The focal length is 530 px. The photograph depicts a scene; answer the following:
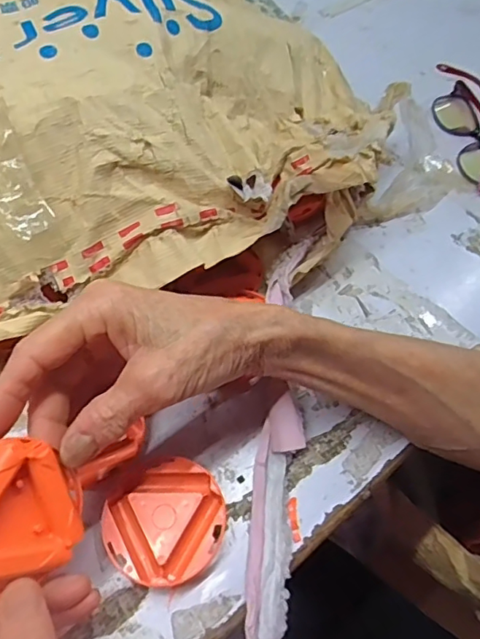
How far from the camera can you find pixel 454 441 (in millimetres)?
301

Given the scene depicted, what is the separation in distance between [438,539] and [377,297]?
12.10 inches

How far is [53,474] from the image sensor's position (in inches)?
9.31

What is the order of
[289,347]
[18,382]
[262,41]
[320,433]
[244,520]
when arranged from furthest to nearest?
1. [262,41]
2. [320,433]
3. [244,520]
4. [289,347]
5. [18,382]

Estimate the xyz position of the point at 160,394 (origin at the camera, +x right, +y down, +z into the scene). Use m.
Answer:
(-0.036, 0.034, 0.237)

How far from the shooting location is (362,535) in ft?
2.881

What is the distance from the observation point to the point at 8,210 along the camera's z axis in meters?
0.277

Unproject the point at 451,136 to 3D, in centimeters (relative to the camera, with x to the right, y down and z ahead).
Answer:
(19.2, -16.6, 47.2)

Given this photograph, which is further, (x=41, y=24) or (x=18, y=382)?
(x=41, y=24)

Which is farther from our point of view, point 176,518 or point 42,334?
point 176,518

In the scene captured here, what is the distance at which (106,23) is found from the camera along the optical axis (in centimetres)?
30.6

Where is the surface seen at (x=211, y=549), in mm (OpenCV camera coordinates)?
(-15, 119, 275)

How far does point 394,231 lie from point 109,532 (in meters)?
0.297

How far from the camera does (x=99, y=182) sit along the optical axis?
0.960ft

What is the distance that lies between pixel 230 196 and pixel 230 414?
138 mm

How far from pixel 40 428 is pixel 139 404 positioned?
0.053 m

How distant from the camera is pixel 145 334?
24.3 centimetres

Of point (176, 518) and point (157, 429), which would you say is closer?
point (176, 518)

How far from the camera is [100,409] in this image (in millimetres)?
243

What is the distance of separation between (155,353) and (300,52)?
289mm

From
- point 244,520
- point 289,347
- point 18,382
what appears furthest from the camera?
point 244,520

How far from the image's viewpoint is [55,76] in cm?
28.9
